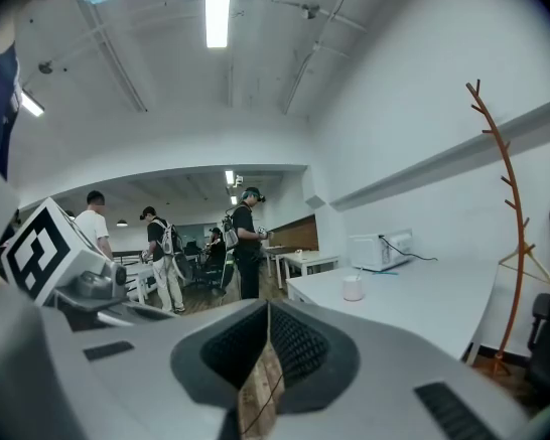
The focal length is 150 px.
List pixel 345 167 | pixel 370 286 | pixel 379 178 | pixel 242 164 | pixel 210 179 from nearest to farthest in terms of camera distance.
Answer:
pixel 370 286 → pixel 379 178 → pixel 345 167 → pixel 242 164 → pixel 210 179

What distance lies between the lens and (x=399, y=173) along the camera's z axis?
43.01 inches

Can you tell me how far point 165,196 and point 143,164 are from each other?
13.966 ft

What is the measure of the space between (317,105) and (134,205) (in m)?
7.052

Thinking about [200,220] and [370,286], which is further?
[200,220]

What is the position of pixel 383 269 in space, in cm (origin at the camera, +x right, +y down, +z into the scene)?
(70.2, 31.2, 84.7)

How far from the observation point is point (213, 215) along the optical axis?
220.07 inches

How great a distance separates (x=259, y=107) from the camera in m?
2.229

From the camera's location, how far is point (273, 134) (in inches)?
86.82

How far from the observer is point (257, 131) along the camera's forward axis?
7.071 feet

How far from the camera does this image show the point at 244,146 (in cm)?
207.2

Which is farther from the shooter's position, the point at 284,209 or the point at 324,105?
the point at 284,209

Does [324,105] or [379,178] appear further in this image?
[324,105]

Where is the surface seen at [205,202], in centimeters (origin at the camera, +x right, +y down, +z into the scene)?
(-268.5, -68.2, 556.6)

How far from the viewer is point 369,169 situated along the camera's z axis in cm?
136.8

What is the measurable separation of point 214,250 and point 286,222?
1.993m

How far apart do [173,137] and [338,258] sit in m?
2.897

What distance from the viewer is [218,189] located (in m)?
5.679

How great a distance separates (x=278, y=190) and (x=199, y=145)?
2896 mm

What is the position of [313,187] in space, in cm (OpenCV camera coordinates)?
(56.2, -46.7, 215.4)

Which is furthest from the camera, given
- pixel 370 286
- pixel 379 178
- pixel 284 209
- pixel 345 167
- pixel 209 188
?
pixel 209 188

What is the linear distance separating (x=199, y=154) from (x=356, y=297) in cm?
231.5

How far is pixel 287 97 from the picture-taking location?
2.051m
